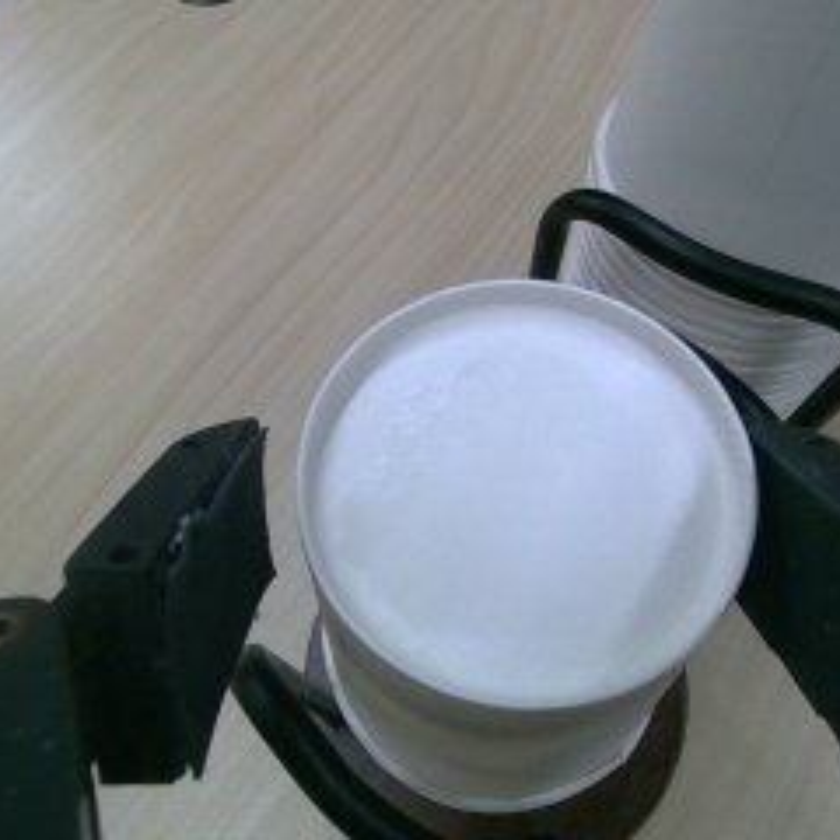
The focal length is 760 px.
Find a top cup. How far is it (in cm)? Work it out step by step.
Position in the image: (530, 540)
Edge pixels: (306, 547), (747, 547)
Size in the image = 747 - 306 = 441 px
Physical size: about 4.5 cm
Depth = focal length * physical size / size in the image = 760 * 4.5 / 441 = 7.8 cm
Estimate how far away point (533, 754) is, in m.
0.08
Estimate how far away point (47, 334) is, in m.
0.28
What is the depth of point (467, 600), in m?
0.07
